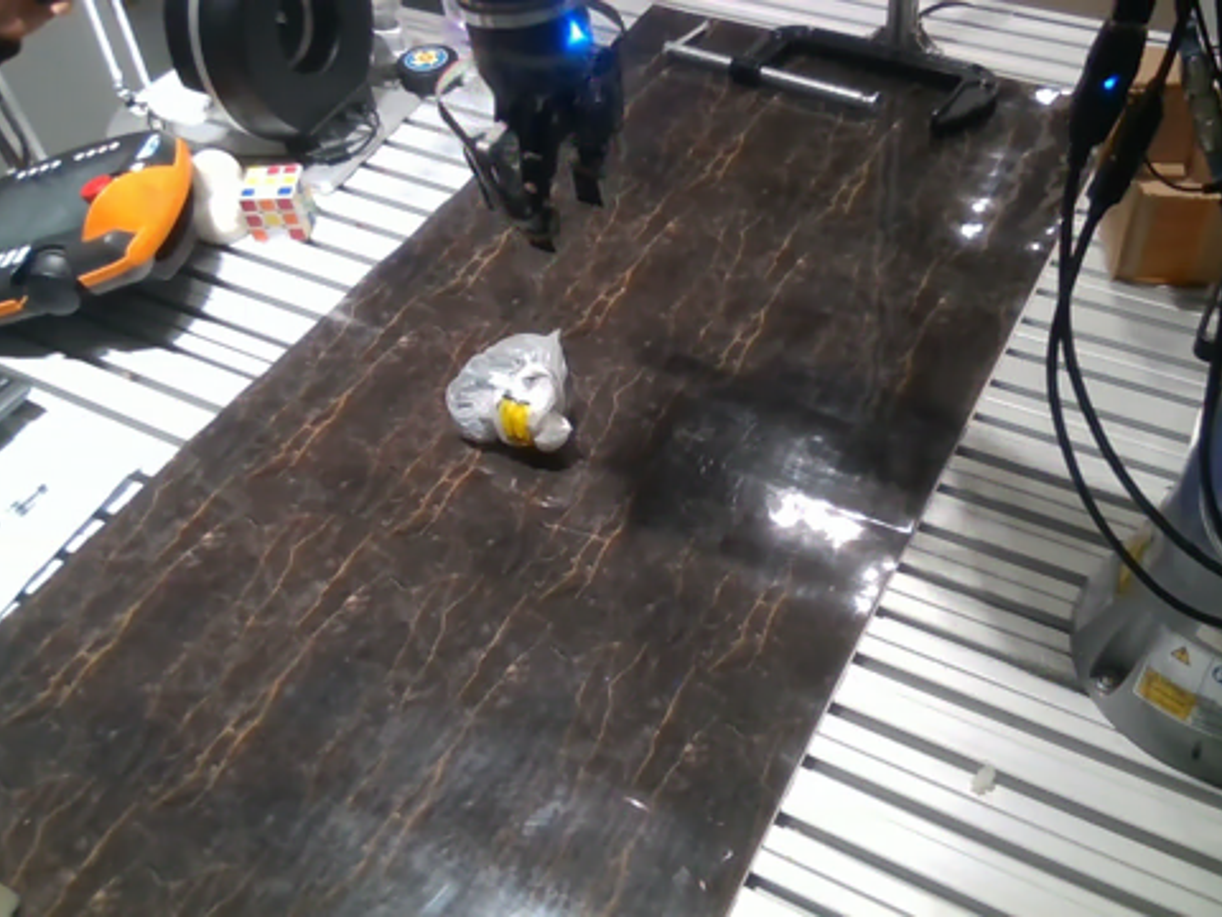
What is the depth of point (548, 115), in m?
0.744
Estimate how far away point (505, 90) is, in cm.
71.9
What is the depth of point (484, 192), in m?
0.758
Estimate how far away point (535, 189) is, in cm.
77.0
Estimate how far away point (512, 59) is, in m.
0.702
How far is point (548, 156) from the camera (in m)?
0.761
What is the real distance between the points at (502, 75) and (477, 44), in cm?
2.3
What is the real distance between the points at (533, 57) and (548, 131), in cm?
5.7
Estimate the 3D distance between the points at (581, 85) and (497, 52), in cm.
8.3
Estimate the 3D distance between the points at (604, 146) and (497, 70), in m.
0.121
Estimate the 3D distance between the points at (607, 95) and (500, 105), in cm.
10.0
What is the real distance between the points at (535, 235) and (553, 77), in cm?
11.9
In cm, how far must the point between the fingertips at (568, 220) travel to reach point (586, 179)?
3.5
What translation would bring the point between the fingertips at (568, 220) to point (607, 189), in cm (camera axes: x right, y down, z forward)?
2.6, -2.4, 0.8
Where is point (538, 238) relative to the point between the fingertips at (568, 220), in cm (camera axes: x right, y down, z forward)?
-1.7, 1.9, -3.3
